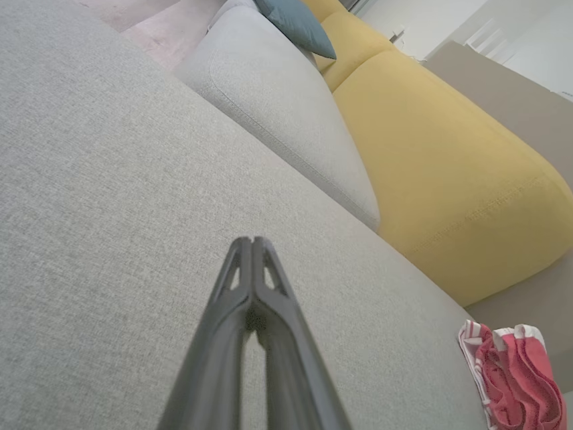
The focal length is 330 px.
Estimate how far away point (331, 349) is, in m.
0.267
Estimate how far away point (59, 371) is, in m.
0.143
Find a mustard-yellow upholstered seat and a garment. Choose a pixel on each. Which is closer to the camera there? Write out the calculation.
Mustard-yellow upholstered seat: pixel (444, 178), depth ≈ 77.9 cm
Garment: pixel (519, 385), depth ≈ 38.0 cm
Compare the depths: 38.0 < 77.9
Closer to the camera: garment
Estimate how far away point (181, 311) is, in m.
0.198
